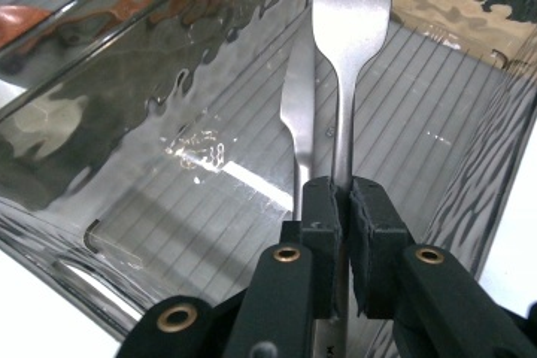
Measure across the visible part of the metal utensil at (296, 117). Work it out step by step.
Real size: about 2.0 cm
Opposite edges: (281, 117), (313, 117)
Size in the image = 313 - 281 = 32 px
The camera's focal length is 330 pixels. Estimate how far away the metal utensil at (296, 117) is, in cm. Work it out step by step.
Distance = focal length * real size / size in the image = 330 * 2.0 / 32 = 20.6 cm
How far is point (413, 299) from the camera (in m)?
0.063
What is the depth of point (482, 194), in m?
0.119
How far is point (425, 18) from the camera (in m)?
0.234
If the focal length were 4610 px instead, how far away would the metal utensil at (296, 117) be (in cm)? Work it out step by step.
Distance = focal length * real size / size in the image = 4610 * 2.0 / 32 = 288.1 cm
